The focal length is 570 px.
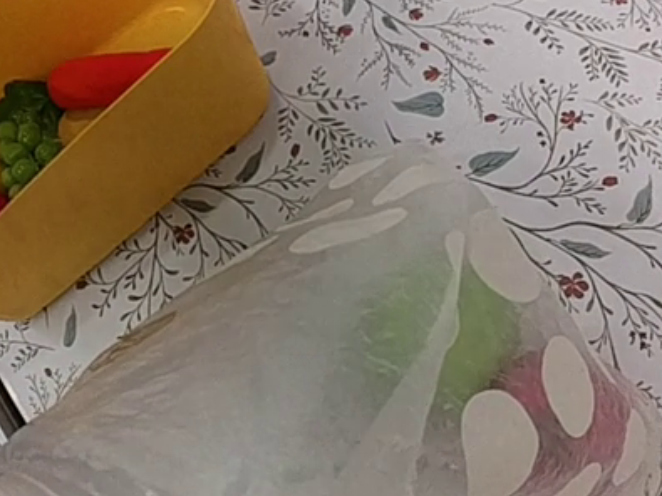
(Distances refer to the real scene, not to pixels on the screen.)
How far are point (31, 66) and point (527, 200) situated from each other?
15.96 inches

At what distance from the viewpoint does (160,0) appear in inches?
17.47

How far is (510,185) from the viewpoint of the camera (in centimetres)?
32.8

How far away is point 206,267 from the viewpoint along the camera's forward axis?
0.366m

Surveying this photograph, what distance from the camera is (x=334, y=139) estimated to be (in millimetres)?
370

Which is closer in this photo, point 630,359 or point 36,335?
point 630,359

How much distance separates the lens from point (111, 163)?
0.307 m

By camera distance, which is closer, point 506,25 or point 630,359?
point 630,359

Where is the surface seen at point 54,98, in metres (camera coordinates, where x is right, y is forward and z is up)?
(-0.225, 0.418, 0.123)

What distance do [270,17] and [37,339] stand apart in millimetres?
306

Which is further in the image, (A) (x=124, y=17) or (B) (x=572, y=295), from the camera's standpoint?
(A) (x=124, y=17)

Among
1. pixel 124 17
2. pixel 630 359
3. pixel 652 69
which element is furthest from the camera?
pixel 124 17

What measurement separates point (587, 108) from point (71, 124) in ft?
1.281

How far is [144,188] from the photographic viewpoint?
34.7 cm

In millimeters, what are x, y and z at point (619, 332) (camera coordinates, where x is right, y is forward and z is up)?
(158, 284, -46)

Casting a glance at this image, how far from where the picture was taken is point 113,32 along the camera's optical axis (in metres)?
0.448

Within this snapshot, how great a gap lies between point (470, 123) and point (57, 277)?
0.291 meters

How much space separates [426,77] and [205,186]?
0.168 meters

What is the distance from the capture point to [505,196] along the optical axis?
32.6cm

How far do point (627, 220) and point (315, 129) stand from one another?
0.207 meters

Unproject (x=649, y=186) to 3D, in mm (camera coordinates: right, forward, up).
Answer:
(189, 303, 37)

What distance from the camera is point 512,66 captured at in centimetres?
35.2

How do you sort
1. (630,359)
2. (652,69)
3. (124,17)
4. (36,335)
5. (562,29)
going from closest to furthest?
1. (630,359)
2. (652,69)
3. (562,29)
4. (36,335)
5. (124,17)
